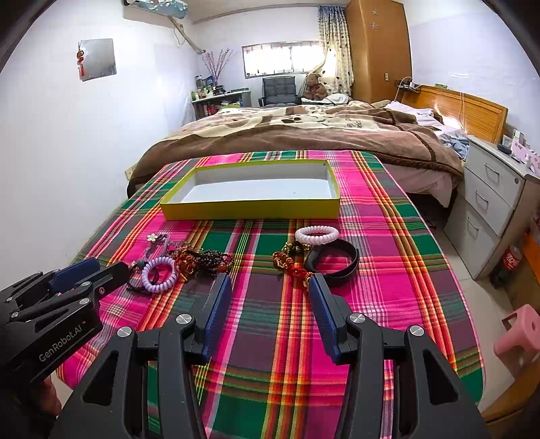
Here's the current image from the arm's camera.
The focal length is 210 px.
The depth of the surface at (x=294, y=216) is 290 millimetres.
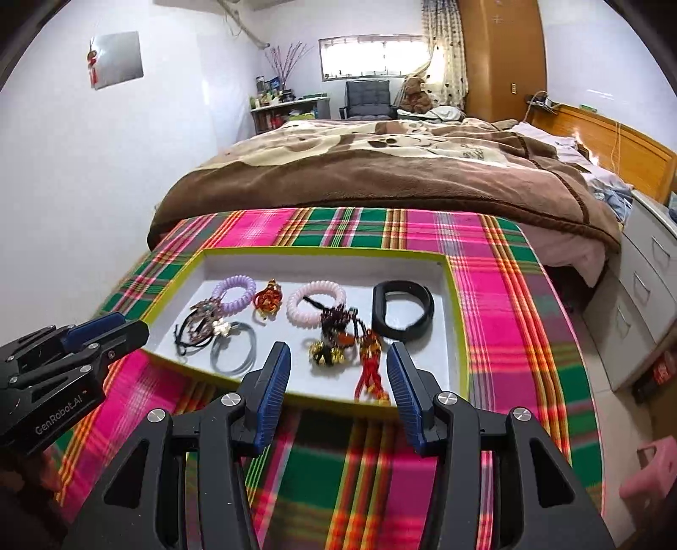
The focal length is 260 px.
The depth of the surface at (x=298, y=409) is 171 millimetres.
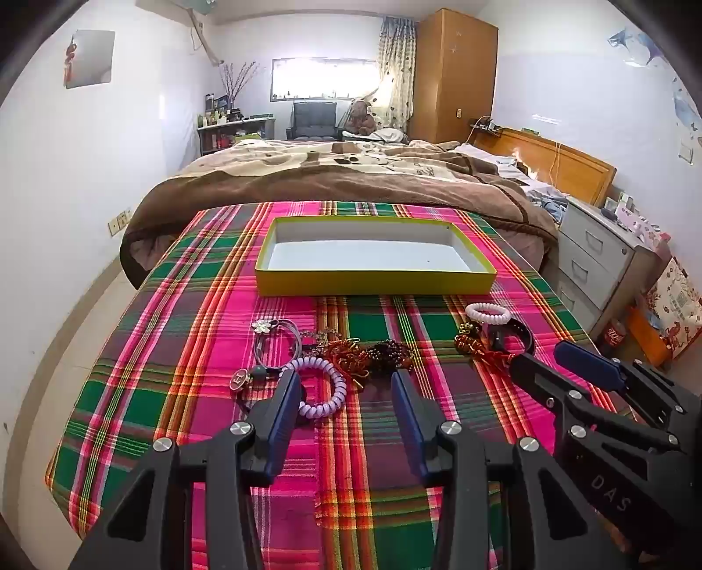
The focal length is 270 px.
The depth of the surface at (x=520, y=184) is 1151 millimetres.
